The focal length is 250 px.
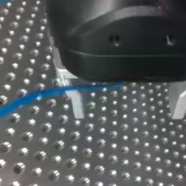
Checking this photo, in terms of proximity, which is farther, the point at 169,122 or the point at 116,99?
the point at 169,122

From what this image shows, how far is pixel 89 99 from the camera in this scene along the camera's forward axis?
270mm

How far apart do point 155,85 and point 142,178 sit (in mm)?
143

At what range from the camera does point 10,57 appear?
254 millimetres

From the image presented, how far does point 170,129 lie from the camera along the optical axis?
0.30m

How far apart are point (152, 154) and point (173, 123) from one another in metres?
0.07

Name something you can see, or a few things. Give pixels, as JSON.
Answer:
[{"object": "thin blue cable", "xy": [20, 102]}]

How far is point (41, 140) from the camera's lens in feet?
0.71

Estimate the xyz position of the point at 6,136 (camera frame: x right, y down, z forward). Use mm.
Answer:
(-70, 35, 207)

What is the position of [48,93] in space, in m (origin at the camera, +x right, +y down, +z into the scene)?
(-0.044, 0.000, 0.249)

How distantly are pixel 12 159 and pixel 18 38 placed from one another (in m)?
0.13

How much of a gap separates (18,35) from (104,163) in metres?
0.16

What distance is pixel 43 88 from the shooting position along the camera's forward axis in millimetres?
251

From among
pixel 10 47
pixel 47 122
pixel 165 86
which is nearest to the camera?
pixel 47 122

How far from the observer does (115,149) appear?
24.8cm

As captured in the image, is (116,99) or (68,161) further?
(116,99)

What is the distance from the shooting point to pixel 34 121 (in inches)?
8.86

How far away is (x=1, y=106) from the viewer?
0.719 feet
